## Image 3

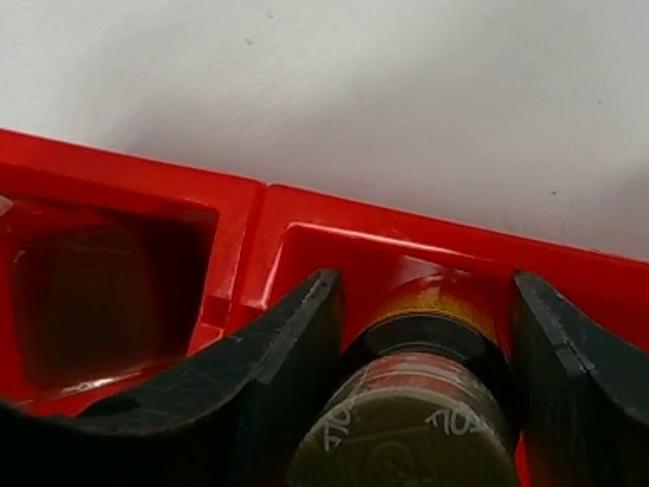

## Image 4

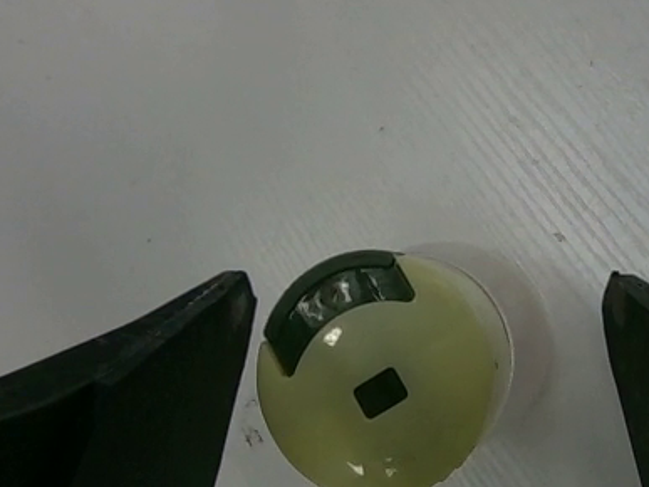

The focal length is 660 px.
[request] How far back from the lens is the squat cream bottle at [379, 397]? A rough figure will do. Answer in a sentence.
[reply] I'd estimate 5 inches.
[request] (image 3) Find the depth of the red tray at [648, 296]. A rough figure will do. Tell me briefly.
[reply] Around 6 inches.
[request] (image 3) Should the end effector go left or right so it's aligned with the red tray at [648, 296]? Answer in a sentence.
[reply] That's right.
